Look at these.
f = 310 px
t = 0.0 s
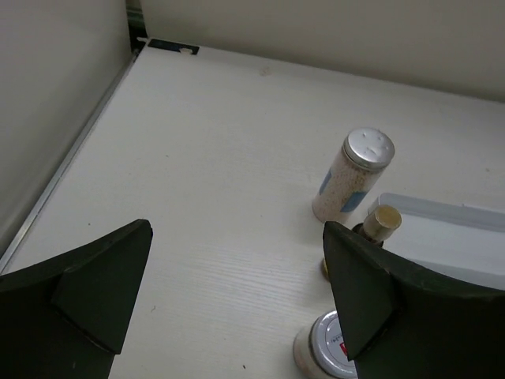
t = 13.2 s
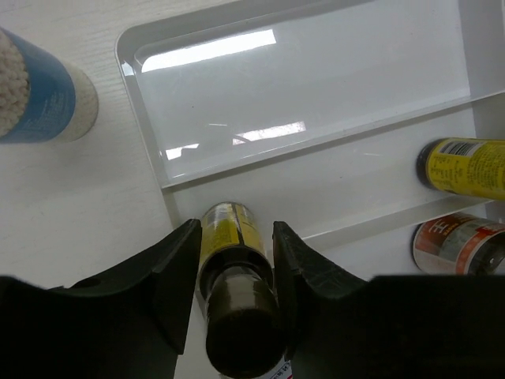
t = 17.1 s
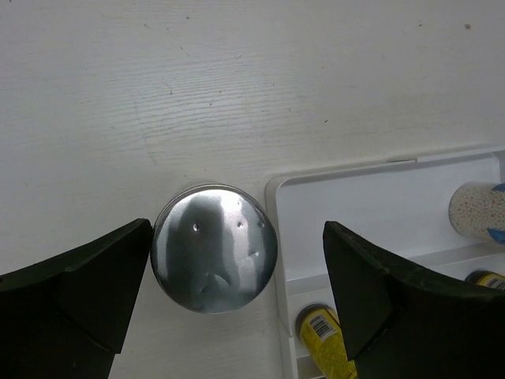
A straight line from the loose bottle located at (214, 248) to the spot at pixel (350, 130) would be 0.220 m long.
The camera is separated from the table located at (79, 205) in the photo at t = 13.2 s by 0.243 m.
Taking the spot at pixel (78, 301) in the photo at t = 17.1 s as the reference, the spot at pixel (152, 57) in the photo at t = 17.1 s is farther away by 0.180 m.
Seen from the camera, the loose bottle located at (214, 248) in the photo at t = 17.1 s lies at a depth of 0.137 m.
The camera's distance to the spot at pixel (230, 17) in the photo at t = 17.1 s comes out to 0.276 m.
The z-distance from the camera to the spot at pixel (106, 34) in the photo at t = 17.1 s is 0.259 m.
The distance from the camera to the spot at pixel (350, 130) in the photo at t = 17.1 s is 0.303 m.
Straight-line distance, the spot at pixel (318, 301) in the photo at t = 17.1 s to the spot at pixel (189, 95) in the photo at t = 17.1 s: 0.230 m.
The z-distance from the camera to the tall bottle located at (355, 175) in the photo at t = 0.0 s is 0.367 m.
